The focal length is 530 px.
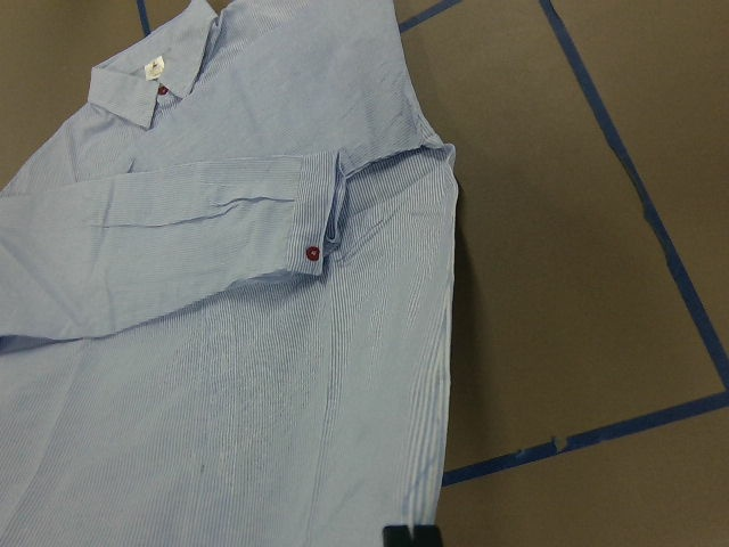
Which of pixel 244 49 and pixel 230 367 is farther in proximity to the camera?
pixel 244 49

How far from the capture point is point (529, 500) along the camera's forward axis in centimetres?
39.0

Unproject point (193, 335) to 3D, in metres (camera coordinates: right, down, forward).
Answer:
(-0.167, 0.062, 0.508)

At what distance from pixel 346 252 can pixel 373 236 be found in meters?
0.028

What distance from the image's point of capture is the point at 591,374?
0.393 meters

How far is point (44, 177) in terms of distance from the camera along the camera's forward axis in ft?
2.062

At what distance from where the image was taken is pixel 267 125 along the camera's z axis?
523 mm

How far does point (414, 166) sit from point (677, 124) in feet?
0.682

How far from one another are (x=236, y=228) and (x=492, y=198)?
0.247m

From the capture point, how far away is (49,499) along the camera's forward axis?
19.56 inches

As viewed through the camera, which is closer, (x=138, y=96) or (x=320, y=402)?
(x=320, y=402)

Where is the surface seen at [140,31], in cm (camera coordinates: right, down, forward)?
(-26.7, -28.5, 62.3)

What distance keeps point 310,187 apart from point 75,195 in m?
0.294

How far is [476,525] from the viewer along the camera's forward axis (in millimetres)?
399

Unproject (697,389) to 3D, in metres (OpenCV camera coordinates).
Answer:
(0.232, 0.082, 0.368)

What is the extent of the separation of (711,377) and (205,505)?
1.288 feet

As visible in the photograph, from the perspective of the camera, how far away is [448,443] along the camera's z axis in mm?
418

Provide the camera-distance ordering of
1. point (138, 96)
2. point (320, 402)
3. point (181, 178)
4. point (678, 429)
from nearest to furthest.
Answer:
point (678, 429) < point (320, 402) < point (181, 178) < point (138, 96)

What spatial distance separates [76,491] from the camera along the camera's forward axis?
488 millimetres

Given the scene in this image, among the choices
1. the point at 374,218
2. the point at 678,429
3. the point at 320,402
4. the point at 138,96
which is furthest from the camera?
the point at 138,96

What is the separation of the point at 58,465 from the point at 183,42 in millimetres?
462

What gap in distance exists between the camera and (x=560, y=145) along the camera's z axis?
0.431 metres
